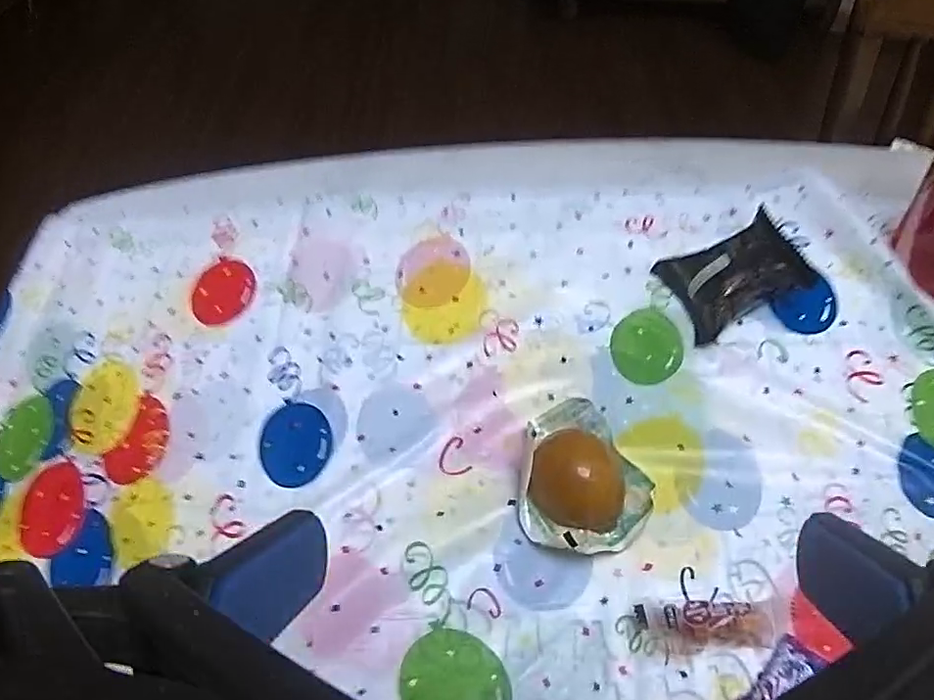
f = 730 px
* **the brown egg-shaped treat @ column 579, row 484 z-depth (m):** 0.296
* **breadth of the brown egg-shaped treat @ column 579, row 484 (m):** 0.039
